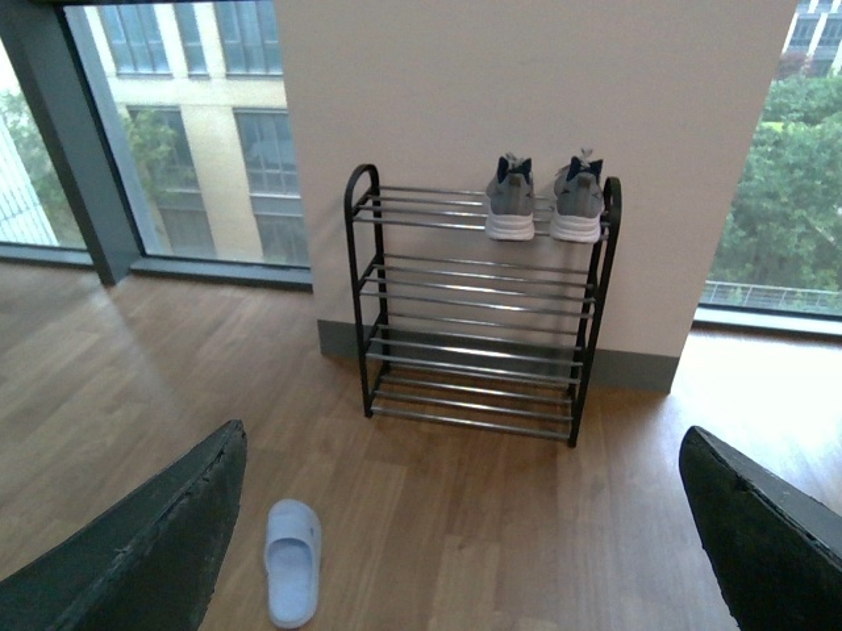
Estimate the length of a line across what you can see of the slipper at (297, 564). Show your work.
True size ≈ 9.2 cm
Edges: (264, 563), (319, 565)
Size in pixels = sqrt((319 - 264)^2 + (565 - 563)^2) = 55 px
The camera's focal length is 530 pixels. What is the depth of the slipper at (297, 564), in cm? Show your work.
Depth = focal length * true size / size in pixels = 530 * 9.2 / 55 = 88.7 cm
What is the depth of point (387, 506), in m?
0.971
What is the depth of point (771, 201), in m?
1.263
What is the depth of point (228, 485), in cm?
9.0
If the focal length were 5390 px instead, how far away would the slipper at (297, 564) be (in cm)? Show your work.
Depth = focal length * true size / size in pixels = 5390 * 9.2 / 55 = 901.6 cm
